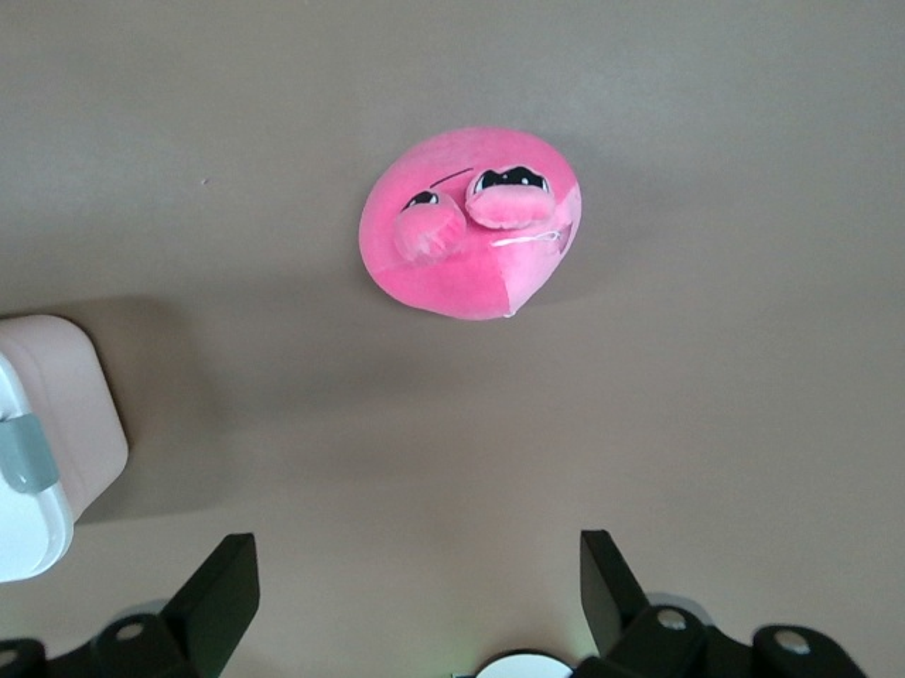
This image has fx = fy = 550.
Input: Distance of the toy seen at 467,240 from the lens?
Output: around 376 mm
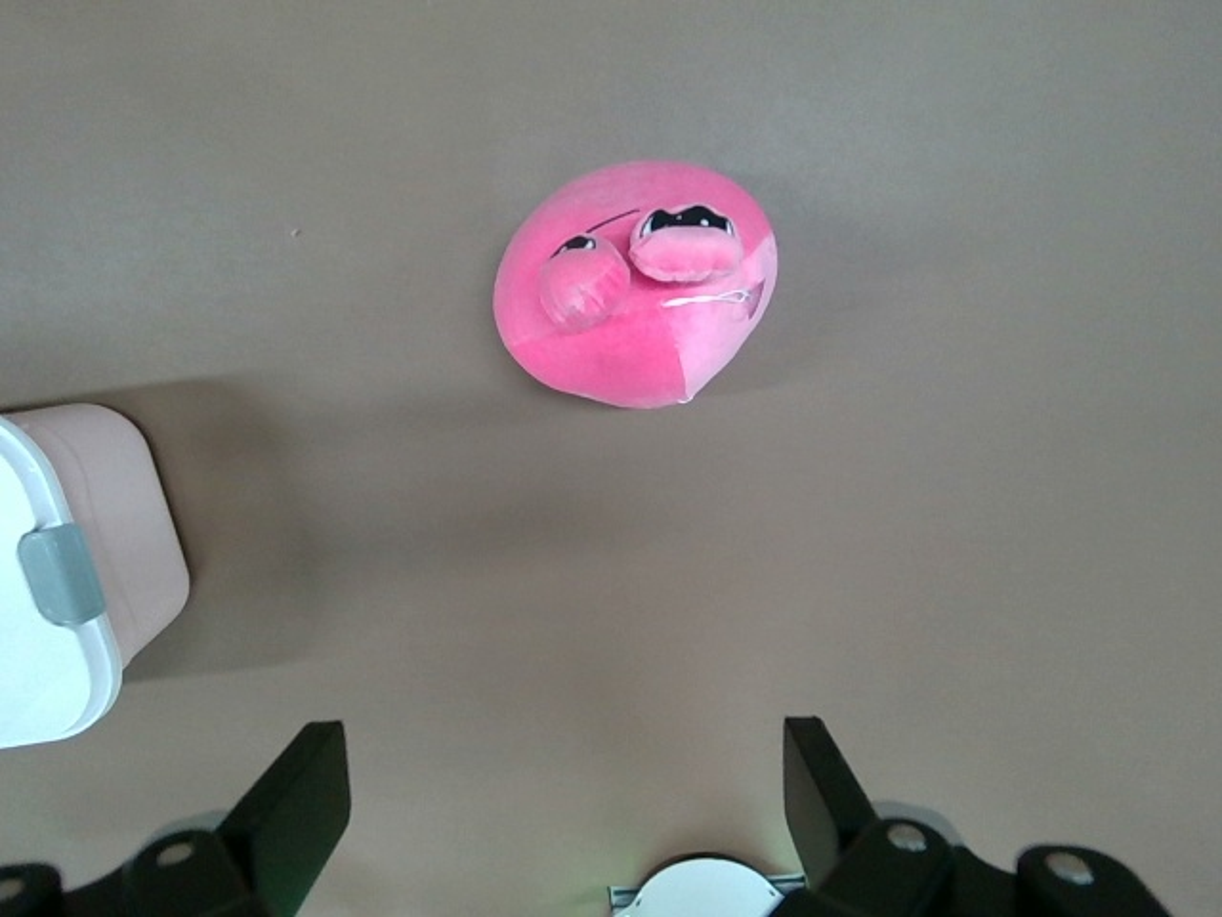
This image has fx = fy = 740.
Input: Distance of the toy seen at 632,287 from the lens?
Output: around 397 mm
